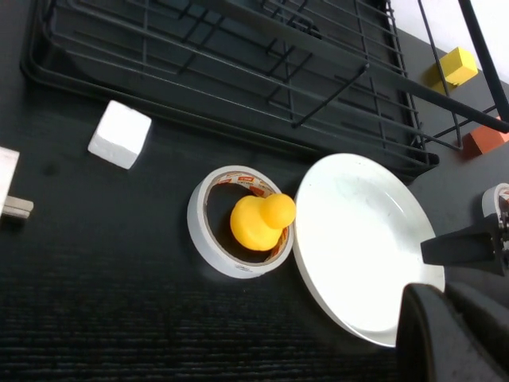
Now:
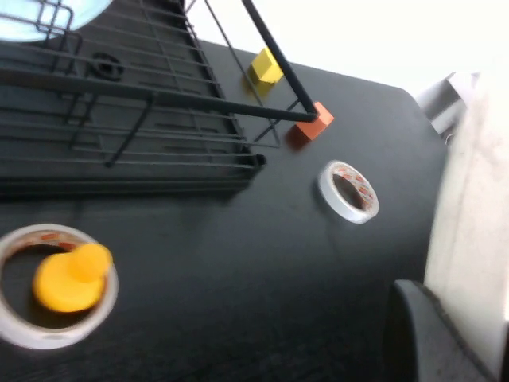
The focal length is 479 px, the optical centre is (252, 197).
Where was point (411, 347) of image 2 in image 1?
on the gripper
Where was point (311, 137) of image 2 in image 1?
[483, 151]
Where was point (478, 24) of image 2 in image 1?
out of view
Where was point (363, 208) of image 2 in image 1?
out of view
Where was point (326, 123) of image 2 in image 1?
[504, 140]
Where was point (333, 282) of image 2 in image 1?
hidden
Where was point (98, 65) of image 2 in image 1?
[305, 31]
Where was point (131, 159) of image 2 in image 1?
[317, 127]
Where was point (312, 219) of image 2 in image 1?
hidden
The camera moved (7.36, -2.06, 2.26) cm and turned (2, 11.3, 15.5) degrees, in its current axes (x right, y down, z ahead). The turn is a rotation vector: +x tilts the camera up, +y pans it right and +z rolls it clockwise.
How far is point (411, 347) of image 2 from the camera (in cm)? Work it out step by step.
Same point in image 1: it moves with the camera, so can't triangulate
Depth ≈ 8.3 cm
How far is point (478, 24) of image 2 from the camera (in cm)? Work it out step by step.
Same point in image 1: out of view, so can't triangulate
Depth ≈ 110.8 cm
